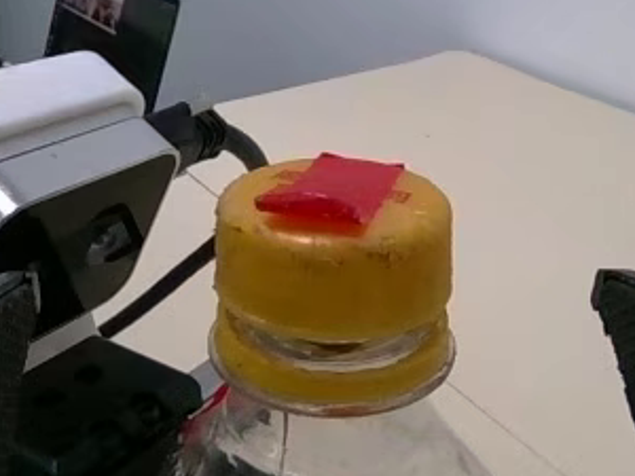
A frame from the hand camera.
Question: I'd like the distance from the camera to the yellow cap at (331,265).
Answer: About 8.7 cm from the camera.

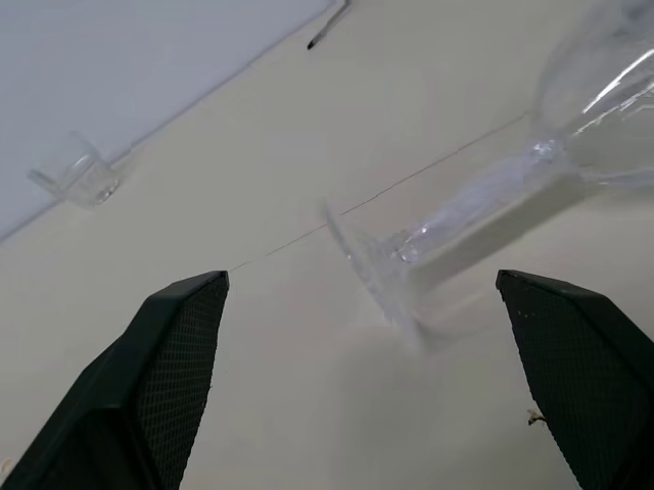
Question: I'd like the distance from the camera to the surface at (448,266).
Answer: About 19.9 cm from the camera.

